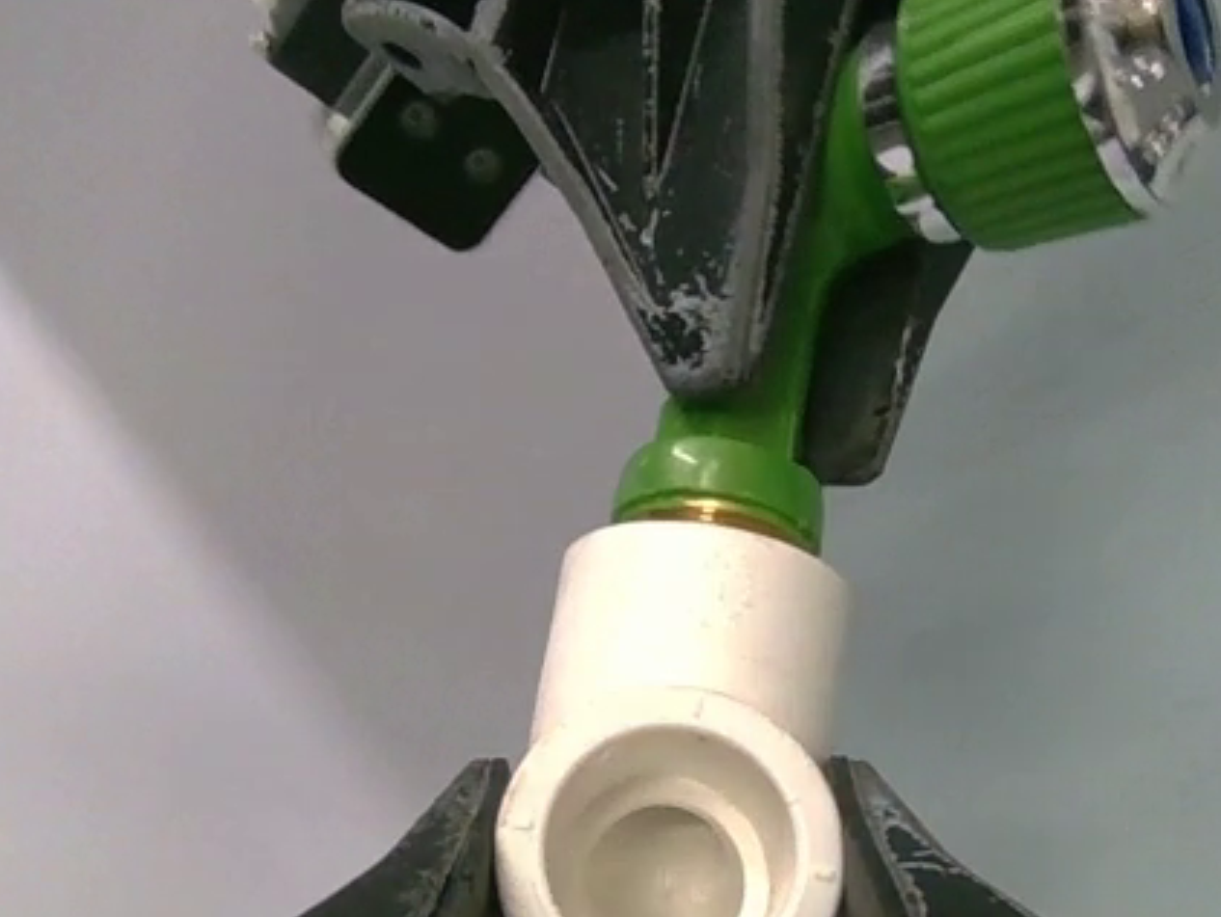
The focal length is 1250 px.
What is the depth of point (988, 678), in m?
0.637
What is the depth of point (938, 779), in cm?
65.4
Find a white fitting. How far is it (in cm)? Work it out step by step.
Pixel: (666, 860)
Endpoints: (517, 773), (824, 780)
Size in pixels = √((824 − 517)² + (780 − 773)²) = 307 px
Physical size ≈ 3.0 cm
Distance from the camera = focal length × physical size ÷ size in pixels = 1250 × 3.0 ÷ 307 = 12.2 cm
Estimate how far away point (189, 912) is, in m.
0.699
